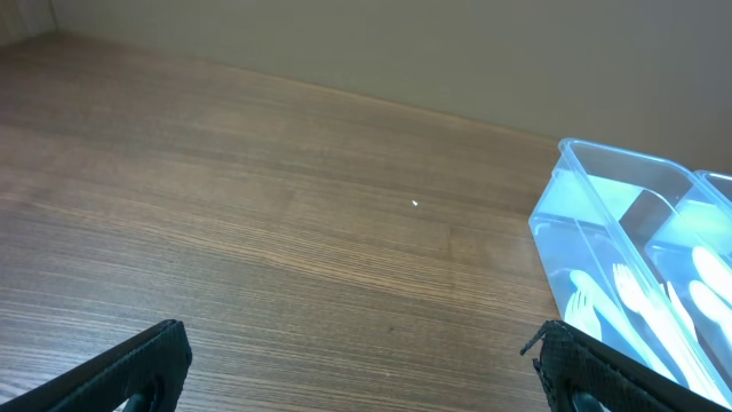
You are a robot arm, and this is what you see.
> sideways offset the thin white utensil at pixel column 715, row 272 vs gripper
30.5 cm to the right.
> From the camera, how far is the thin white utensil at pixel column 715, row 272?
32.0 cm.
